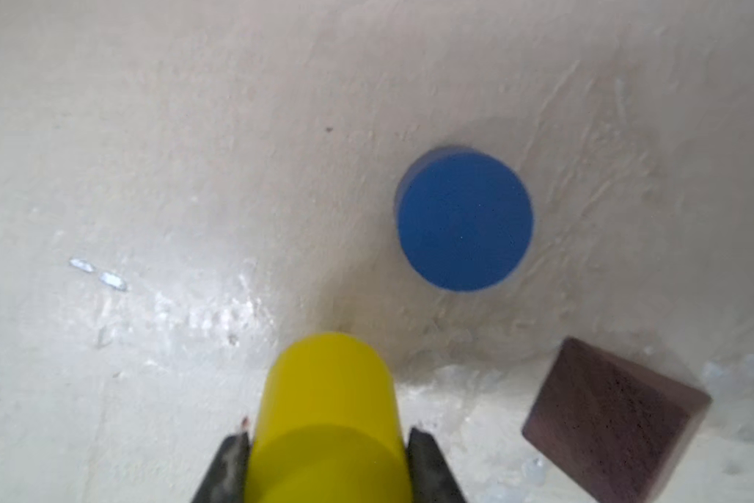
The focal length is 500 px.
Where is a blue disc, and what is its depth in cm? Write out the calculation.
Location: (462, 200)
Endpoints: (464, 147), (464, 291)
Apparent size = 291 - 147 = 144 px
True size ≈ 3.1 cm
Distance = focal length · true size / apparent size = 500 · 3.1 / 144 = 10.8 cm
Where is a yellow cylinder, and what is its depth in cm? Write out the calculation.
Location: (326, 478)
Endpoints: (251, 453), (405, 453)
Apparent size = 405 - 251 = 154 px
True size ≈ 2.6 cm
Distance = focal length · true size / apparent size = 500 · 2.6 / 154 = 8.4 cm
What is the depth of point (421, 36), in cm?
12.0
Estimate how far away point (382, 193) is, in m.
0.127
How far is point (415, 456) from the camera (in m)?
0.087
